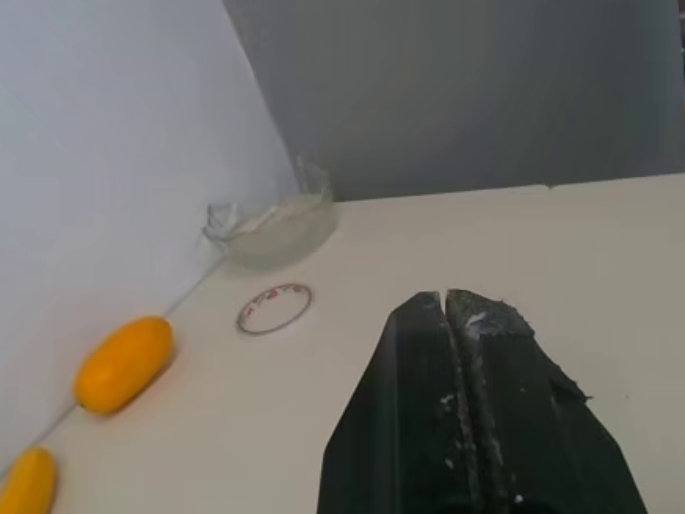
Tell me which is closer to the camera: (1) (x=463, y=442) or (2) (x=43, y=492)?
(1) (x=463, y=442)

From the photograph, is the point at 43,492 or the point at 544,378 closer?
the point at 544,378

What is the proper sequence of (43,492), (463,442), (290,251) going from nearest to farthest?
(463,442)
(43,492)
(290,251)

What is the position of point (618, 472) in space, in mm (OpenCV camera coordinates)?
(28, 22, 62)

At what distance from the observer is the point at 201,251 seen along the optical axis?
2.667 feet

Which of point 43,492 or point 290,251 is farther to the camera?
point 290,251

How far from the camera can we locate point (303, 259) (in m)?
0.754

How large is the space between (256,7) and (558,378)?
0.854 m

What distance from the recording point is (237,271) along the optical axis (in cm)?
79.2

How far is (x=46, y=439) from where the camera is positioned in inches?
24.92

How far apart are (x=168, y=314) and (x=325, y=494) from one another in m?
0.726

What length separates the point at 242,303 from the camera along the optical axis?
715 mm

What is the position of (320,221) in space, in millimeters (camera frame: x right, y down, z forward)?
(-25, -44, 779)

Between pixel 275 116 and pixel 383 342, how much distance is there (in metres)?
0.883

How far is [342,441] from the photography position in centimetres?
7.0

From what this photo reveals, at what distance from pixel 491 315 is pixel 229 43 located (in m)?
0.859

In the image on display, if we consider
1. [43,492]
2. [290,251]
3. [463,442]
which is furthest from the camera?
[290,251]

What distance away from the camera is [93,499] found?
0.526 meters

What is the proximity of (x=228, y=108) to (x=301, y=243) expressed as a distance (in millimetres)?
238

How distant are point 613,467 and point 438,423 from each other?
0.019 m

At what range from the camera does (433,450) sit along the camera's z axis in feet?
0.204

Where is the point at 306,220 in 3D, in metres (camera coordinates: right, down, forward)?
(-0.041, -0.045, 0.764)

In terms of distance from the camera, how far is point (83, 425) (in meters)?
0.628
